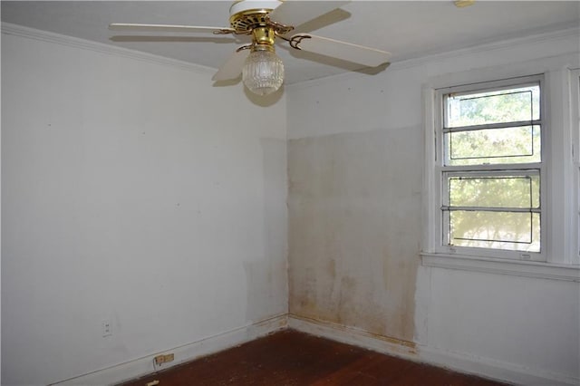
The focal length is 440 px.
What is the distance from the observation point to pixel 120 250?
130 inches

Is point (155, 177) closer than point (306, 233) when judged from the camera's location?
Yes

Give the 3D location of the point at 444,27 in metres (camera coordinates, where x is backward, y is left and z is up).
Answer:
(-2.94, -1.03, 1.10)

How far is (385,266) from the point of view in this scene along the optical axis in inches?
152

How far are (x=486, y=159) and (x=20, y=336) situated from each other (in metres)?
3.48

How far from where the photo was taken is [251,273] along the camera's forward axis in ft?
14.0

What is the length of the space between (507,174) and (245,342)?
2690mm

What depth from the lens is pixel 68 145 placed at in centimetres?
304

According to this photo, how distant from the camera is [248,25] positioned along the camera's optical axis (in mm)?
1807

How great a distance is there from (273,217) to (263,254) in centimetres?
39

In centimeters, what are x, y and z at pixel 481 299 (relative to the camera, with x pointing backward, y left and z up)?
(-335, -146, -81)

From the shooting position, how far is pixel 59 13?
2594 millimetres

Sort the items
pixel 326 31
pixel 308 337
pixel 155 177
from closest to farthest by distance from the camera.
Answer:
pixel 326 31
pixel 155 177
pixel 308 337

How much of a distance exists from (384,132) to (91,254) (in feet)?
8.35

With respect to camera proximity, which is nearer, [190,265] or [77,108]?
[77,108]

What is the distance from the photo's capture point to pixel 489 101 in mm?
3361

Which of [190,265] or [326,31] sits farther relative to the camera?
[190,265]

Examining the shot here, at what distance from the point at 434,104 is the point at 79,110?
2.70 meters

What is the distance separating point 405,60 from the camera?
12.1 feet

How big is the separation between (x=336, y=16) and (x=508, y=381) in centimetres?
281

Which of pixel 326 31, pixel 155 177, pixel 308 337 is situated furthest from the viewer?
pixel 308 337

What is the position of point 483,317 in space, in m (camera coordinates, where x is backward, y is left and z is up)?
(-3.34, -1.46, -0.94)

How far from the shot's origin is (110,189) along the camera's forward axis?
3.25 meters
